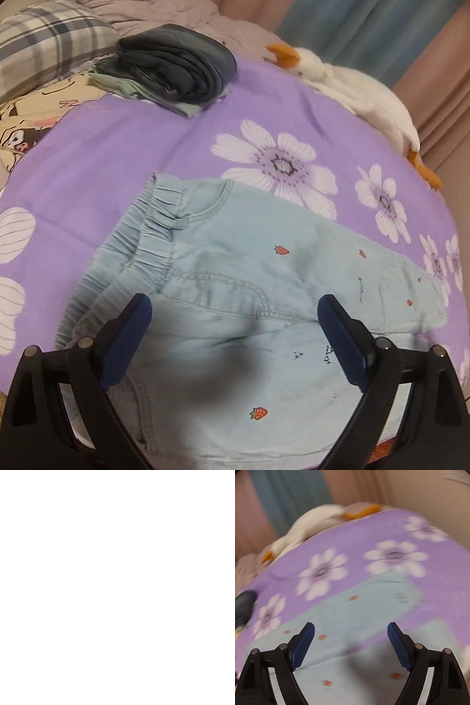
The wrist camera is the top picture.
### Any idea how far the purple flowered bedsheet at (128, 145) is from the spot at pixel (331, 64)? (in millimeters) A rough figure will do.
1273mm

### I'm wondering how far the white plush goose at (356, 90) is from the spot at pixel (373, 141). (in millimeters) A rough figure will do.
234mm

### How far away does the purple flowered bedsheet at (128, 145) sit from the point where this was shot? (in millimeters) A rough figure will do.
247mm

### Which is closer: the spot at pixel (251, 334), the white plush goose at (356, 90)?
the spot at pixel (251, 334)

